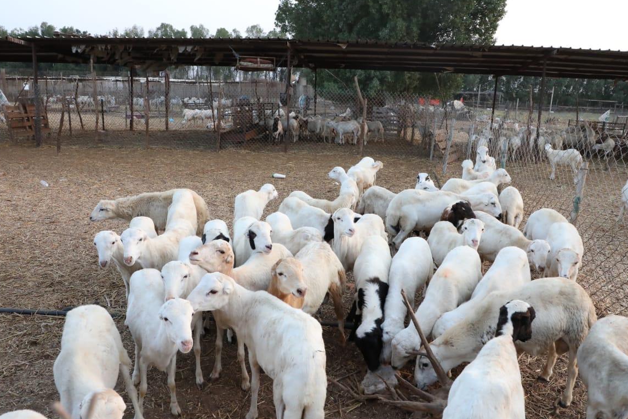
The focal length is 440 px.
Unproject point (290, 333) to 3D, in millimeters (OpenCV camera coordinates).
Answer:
(-178, 928, 3358)

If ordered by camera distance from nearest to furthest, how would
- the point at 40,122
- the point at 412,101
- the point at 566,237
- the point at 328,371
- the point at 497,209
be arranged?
1. the point at 328,371
2. the point at 566,237
3. the point at 497,209
4. the point at 40,122
5. the point at 412,101

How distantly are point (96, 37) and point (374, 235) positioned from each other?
13.8 meters

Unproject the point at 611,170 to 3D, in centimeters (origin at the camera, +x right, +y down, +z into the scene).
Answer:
(1093, -144, 1603)

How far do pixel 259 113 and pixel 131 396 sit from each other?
17.0 meters

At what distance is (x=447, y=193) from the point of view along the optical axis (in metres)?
7.08

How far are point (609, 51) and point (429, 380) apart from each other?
13715 millimetres

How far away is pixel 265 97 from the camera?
28.1m

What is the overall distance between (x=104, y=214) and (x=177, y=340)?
4.17 m

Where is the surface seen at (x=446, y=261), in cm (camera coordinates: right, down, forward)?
(147, 58, 492)

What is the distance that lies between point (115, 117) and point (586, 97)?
47.6m

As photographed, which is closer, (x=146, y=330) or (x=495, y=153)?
(x=146, y=330)

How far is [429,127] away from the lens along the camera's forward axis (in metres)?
19.0

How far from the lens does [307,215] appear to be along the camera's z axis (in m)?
6.48

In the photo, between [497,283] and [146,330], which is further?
[497,283]

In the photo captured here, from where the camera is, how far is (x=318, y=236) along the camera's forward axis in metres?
5.49

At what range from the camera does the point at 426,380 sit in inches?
149

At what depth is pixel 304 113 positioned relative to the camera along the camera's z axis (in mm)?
23815

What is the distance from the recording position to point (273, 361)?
341cm

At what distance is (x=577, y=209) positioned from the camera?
21.3 feet

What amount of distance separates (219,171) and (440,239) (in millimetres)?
8534

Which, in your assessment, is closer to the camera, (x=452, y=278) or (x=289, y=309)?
(x=289, y=309)

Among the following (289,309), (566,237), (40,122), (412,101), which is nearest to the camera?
(289,309)
